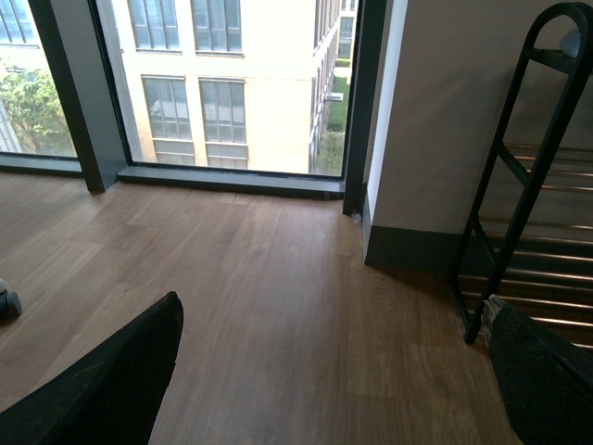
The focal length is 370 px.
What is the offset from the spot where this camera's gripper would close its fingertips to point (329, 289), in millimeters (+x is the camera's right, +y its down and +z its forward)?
(64, 116, 714)

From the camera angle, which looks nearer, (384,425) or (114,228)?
(384,425)

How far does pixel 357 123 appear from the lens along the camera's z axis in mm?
930

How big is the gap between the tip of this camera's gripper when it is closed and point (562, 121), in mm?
501

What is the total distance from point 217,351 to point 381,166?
1.571ft

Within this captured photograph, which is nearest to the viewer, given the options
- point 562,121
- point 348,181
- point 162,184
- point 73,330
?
point 562,121

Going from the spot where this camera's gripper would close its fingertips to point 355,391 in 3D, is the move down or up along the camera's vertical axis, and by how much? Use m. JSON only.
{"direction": "down", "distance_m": 0.253}

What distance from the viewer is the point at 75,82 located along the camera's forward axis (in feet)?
3.620

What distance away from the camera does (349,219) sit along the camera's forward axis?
1.074 m

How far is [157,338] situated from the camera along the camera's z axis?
8.3 cm

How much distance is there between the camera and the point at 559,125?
0.459 meters

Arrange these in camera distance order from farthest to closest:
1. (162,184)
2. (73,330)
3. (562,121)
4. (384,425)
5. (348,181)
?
(162,184) > (348,181) > (73,330) > (384,425) > (562,121)

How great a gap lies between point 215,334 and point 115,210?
651mm

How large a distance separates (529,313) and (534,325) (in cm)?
80.7

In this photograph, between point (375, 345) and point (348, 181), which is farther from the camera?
point (348, 181)

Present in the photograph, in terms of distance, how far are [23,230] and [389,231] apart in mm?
1015

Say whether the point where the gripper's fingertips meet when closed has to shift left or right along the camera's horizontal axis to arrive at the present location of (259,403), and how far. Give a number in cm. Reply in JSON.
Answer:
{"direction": "left", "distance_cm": 6.8}

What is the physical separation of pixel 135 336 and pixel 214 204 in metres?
1.116

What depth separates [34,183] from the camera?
1.331 meters

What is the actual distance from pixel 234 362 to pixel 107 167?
954 millimetres

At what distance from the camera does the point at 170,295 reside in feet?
0.321

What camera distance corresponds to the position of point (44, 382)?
626 millimetres

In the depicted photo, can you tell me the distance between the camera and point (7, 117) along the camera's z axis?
1463 mm

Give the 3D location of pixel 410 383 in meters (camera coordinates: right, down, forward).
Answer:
(0.194, 0.266, 0.626)

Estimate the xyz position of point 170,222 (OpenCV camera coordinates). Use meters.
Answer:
(-0.364, -0.012, 1.072)

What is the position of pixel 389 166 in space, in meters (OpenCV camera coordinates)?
(0.189, -0.123, 0.747)
